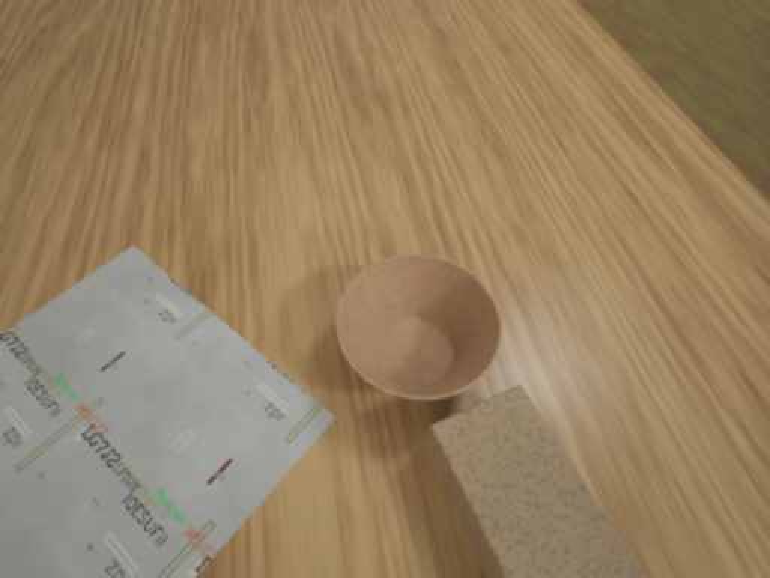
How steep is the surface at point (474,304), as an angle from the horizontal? 63 degrees.
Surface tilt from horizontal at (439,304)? 61 degrees.
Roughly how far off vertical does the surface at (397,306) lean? 30 degrees.
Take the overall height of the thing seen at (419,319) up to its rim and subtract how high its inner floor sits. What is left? 1.6 inches.
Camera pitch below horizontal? 56 degrees.
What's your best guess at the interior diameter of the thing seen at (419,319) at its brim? 3.7 inches.
